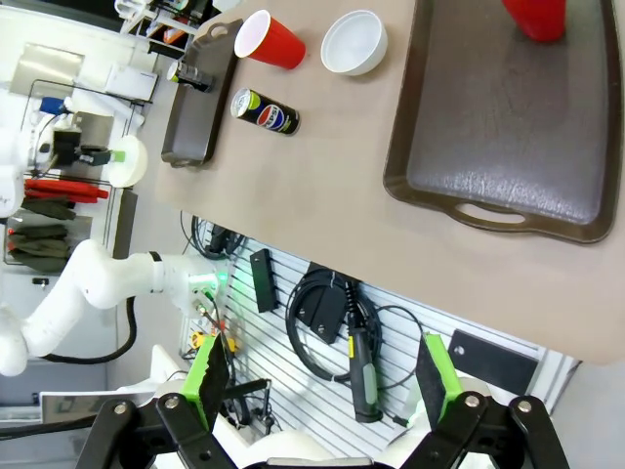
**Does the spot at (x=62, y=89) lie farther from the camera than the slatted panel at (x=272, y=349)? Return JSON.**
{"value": true}

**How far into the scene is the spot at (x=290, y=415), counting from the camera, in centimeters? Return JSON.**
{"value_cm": 77.6}

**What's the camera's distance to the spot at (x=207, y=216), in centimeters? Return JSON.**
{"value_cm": 79.0}

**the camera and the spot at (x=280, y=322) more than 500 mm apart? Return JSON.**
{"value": true}

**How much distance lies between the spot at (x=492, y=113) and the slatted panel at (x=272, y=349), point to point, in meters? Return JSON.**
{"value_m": 0.691}

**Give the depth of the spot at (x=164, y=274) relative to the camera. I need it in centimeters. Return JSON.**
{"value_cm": 88.2}

